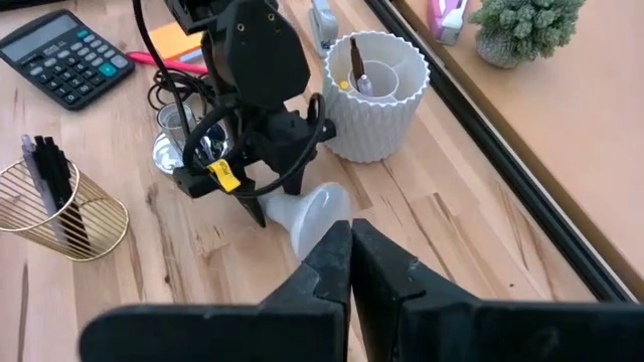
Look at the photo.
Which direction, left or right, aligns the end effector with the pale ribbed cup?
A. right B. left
A.

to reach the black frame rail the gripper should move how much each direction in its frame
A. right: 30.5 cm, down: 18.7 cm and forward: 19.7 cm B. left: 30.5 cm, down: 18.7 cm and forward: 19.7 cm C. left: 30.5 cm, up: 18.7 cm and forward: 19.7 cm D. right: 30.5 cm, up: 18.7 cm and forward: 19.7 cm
A.

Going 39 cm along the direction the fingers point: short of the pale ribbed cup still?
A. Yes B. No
B.

